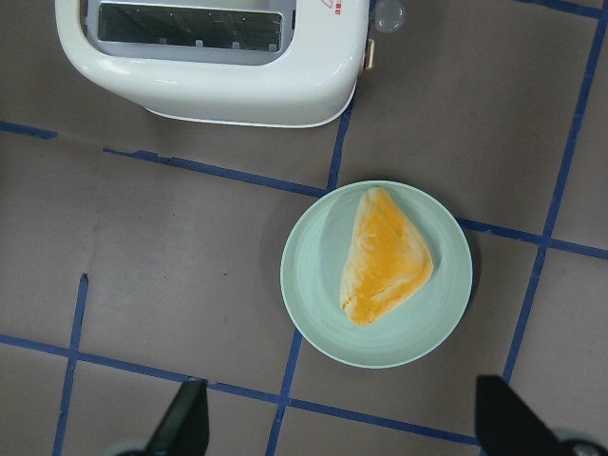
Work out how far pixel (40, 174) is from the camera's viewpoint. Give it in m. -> Looks like 0.478 m.
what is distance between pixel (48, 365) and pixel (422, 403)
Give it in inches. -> ~16.8 in
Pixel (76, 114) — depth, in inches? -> Approximately 18.5 in.
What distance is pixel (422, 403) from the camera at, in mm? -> Estimated at 494 mm.
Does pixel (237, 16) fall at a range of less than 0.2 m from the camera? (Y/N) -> N
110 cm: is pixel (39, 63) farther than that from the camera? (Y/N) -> N
